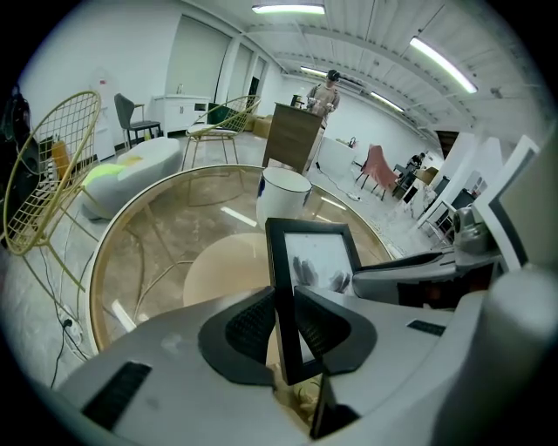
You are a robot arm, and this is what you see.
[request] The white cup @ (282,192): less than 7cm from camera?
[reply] no
